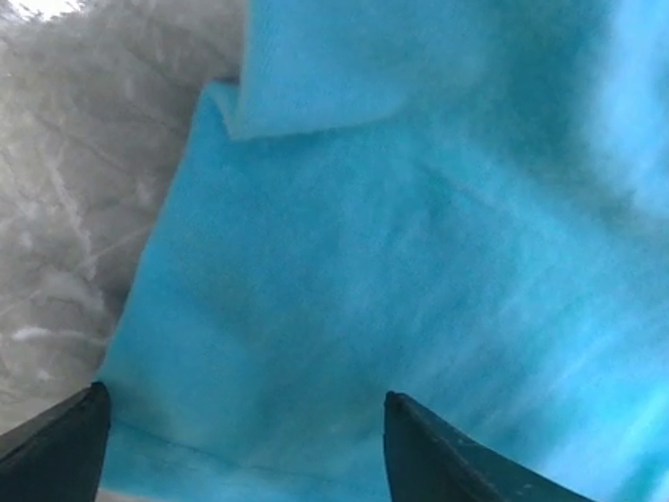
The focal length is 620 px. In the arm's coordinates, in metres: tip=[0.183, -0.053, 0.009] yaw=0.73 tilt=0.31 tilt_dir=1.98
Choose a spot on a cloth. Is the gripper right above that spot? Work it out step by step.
Cloth: pixel (476, 191)
Where the gripper would land: (243, 397)
Offset right in the image ≈ 0.046 m
Offset up in the image ≈ 0.053 m
Image right, in the arm's axes = (cos(yaw), sin(yaw)) = (cos(0.73), sin(0.73)) = (0.745, 0.667)
Image up, in the arm's axes = (-sin(yaw), cos(yaw)) = (-0.667, 0.745)
Move = offset right × image right + offset up × image up = 0.046 × (0.745, 0.667) + 0.053 × (-0.667, 0.745) = (-0.001, 0.070) m
New position = tip + move = (0.183, -0.053) + (-0.001, 0.070) = (0.182, 0.017) m
Distance to move = √((-0.001)² + 0.070²) = 0.070 m
Lined up (within 0.02 m)? 0.070 ≥ 0.02, so no
